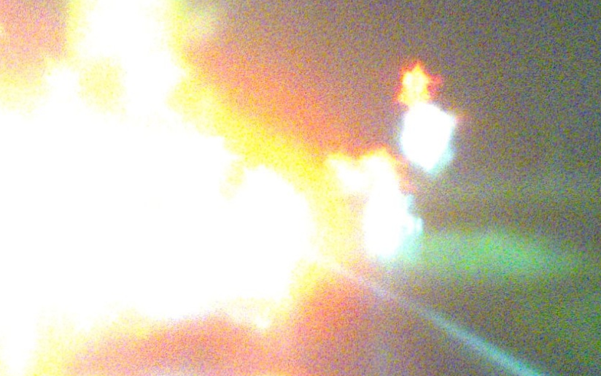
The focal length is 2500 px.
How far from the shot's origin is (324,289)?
54.6ft

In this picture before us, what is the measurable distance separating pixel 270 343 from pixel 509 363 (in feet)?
5.86

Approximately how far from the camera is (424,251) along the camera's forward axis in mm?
33064

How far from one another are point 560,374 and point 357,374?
52.7 inches

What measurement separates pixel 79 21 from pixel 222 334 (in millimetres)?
51590

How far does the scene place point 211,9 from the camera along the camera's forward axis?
68004 mm

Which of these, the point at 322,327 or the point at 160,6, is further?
the point at 160,6

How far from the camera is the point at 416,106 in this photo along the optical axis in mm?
69926

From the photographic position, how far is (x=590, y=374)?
1720cm

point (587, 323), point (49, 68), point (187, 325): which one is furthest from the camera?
point (49, 68)

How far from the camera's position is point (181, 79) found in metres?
68.0

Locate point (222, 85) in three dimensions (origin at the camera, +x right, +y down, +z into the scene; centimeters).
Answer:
(-211, -277, 6807)

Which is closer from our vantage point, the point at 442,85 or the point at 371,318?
the point at 371,318

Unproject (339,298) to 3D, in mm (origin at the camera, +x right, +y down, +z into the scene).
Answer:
(257, 723, 16554)

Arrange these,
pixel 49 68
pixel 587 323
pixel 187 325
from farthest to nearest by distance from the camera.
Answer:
pixel 49 68 > pixel 587 323 > pixel 187 325

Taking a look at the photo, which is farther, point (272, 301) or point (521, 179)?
point (521, 179)

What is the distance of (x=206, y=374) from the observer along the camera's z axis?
655 inches

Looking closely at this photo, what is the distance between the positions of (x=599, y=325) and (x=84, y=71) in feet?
157

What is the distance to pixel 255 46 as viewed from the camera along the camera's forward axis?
2675 inches

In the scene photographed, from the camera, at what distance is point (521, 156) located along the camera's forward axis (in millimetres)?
69623

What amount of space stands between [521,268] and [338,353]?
48.5 ft

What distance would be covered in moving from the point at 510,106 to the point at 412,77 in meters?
2.90

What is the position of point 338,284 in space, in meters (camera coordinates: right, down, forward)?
(0.25, 0.64, 16.58)
